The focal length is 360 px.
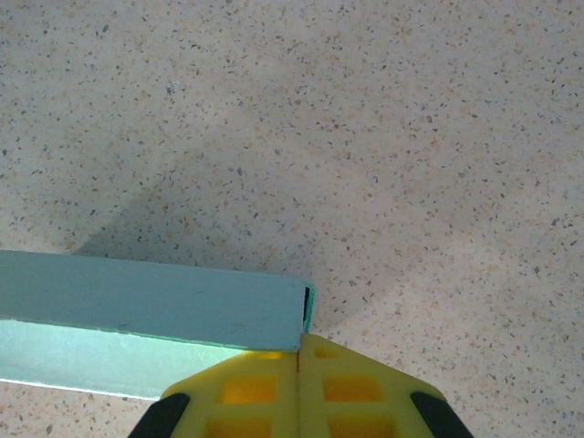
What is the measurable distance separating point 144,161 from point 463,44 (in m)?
0.219

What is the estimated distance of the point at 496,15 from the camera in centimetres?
23.0

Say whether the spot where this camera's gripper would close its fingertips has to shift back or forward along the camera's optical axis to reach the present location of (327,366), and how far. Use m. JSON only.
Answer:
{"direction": "back", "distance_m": 0.019}

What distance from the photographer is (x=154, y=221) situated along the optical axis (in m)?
0.223

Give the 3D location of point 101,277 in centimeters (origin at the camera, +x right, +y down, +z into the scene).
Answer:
(-6.1, 1.8, 11.3)

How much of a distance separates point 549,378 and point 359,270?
126 mm

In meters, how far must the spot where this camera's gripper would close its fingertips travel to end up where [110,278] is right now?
0.065

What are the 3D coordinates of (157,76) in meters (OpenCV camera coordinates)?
(-0.089, -0.096, 0.233)

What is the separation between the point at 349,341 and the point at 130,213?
0.511 feet

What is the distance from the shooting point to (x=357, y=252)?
21.7 cm

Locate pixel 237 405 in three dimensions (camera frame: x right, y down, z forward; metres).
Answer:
(-0.009, 0.031, 0.060)

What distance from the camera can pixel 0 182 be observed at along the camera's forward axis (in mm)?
229

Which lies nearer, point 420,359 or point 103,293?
point 103,293

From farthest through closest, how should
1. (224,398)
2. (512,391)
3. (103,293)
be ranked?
(512,391) → (103,293) → (224,398)

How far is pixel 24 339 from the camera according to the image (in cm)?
10.6

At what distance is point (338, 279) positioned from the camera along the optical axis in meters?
0.216

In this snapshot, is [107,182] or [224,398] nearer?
[224,398]

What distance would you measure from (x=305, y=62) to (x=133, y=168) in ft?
0.426

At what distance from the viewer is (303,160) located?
0.224 m

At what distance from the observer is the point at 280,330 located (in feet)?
0.286

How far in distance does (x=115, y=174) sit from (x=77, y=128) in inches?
1.65

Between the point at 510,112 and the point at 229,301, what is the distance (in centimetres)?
21.8

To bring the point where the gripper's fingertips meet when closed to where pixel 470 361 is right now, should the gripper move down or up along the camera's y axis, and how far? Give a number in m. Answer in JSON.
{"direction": "down", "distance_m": 0.047}

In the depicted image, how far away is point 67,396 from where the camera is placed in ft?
0.699

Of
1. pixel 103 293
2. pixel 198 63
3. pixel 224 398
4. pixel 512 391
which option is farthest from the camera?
pixel 198 63

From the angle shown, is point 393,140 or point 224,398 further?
point 393,140

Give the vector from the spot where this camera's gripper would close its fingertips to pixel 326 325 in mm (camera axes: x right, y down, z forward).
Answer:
(18, 27, 120)
